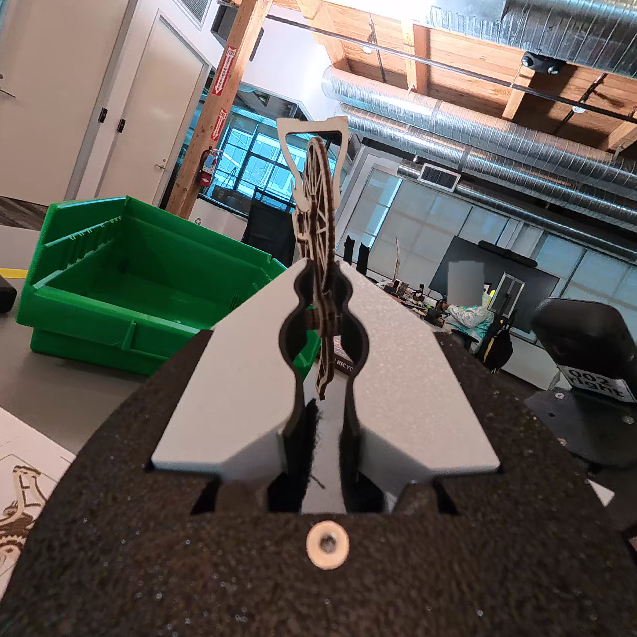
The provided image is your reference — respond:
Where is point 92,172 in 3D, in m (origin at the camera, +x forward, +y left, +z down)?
(3.899, 2.509, -1.646)

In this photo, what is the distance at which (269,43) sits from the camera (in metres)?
4.522

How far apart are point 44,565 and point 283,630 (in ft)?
0.119

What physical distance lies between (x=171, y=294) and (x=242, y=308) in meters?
0.424

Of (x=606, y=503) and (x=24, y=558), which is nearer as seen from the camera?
(x=24, y=558)

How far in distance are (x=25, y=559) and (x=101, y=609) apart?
0.018 metres

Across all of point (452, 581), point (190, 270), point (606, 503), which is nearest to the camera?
point (452, 581)

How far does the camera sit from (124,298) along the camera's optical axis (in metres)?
0.406

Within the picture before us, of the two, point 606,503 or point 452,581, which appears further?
point 606,503

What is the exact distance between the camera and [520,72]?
3.336 m

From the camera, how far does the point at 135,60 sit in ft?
12.143

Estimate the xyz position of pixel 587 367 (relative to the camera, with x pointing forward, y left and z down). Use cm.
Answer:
(22.4, -17.1, 3.0)

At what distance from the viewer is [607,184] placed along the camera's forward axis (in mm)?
4013

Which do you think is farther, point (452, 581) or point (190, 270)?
point (190, 270)

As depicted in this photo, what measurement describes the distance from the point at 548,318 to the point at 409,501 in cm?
20.2

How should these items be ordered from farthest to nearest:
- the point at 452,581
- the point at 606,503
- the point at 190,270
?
1. the point at 190,270
2. the point at 606,503
3. the point at 452,581

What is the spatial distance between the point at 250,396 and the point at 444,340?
51 mm

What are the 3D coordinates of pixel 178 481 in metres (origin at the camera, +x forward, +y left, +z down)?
(0.064, 0.024, 0.028)

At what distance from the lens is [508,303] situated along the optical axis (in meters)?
2.705

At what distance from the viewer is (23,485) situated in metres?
0.150

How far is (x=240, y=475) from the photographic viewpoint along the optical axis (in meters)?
0.067

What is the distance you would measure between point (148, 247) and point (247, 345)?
1.514 ft

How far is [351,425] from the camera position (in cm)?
7.4
